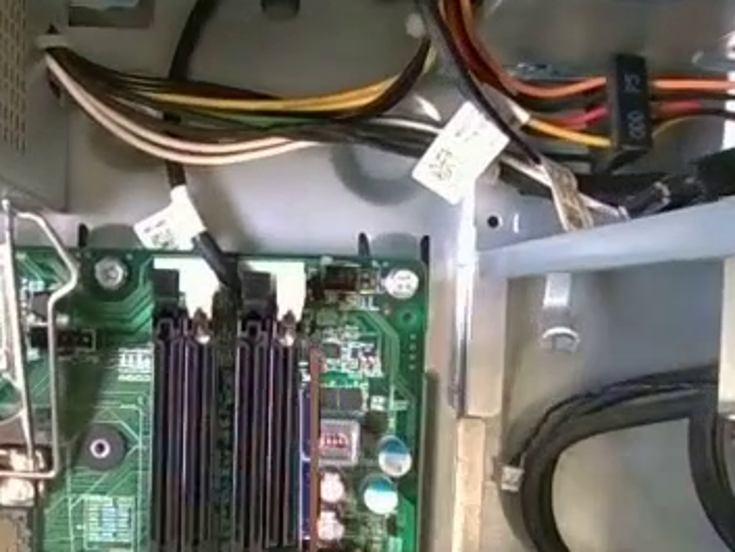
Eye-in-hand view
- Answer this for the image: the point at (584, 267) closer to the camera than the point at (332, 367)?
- Yes
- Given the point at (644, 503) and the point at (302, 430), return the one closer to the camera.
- The point at (302, 430)
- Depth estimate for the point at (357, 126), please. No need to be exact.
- 21 cm
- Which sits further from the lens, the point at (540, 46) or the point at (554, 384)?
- The point at (554, 384)
